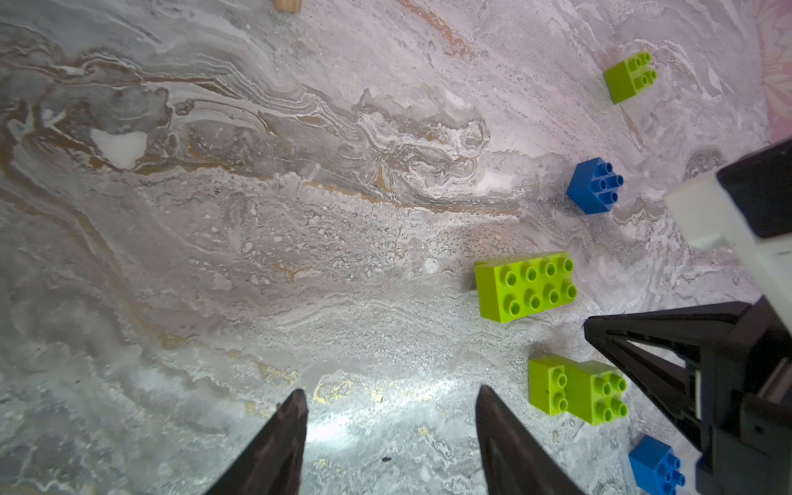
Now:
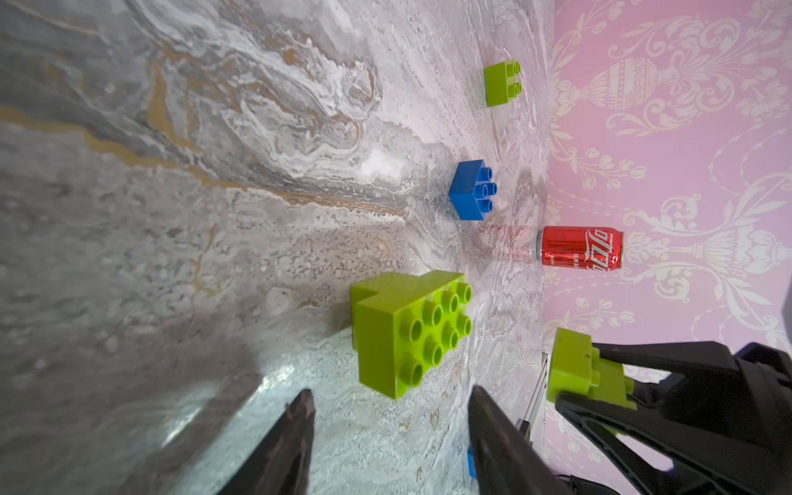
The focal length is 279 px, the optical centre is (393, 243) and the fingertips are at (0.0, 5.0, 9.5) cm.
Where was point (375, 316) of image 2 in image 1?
[484, 271]
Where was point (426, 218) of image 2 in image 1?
[541, 215]
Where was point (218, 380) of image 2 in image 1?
[405, 300]
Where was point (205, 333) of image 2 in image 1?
[399, 276]
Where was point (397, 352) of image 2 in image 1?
[500, 293]
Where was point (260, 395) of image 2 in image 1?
[424, 315]
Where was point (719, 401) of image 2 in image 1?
out of view
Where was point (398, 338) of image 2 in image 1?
[499, 283]
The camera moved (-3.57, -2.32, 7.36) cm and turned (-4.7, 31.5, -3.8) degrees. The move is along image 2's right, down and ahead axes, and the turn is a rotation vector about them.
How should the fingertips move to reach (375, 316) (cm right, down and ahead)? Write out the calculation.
Same point in image 1: (484, 271)
Lens distortion: small
Corrected for the turn = (484, 271) rotated by (4.7, -31.5, 3.8) degrees = (325, 248)
Disparity in y = 248 - 316 = -68 px
Pixels from centre = 248 - 243 = 5 px
Depth = (focal length * move down - pixels from centre * move ahead) / disparity = (279 * (-2.32) - 5 * 7.36) / (-68) = (-647.28 - 36.8) / (-68) = -684.08 / (-68) = 10.1 cm
Right of the camera: about -0.6 cm
Down from the camera: about 2.5 cm
From the fingertips = (right, down, depth) - fingertips = (-0.6, 2.5, 10.1) - (0.0, 5.0, 9.5) = (-0.6, -2.5, 0.6) cm
Would the fingertips close on that exact spot? no
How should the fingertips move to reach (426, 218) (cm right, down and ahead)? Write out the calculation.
Same point in image 1: (541, 215)
Lens distortion: small
Corrected for the turn = (541, 215) rotated by (4.7, -31.5, 3.8) degrees = (378, 200)
Disparity in x = 378 - 426 = -48 px
Pixels from centre = 378 - 393 = -15 px
Depth = (focal length * move right - pixels from centre * move ahead) / disparity = (279 * (-3.57) - (-15) * 7.36) / (-48) = (-996.03 - (-110.4)) / (-48) = -885.63 / (-48) = 18.5 cm
Right of the camera: about 2.2 cm
Down from the camera: about -1.5 cm
From the fingertips = (right, down, depth) - fingertips = (2.2, -1.5, 18.5) - (0.0, 5.0, 9.5) = (2.2, -6.5, 9.0) cm
Would the fingertips close on that exact spot? no
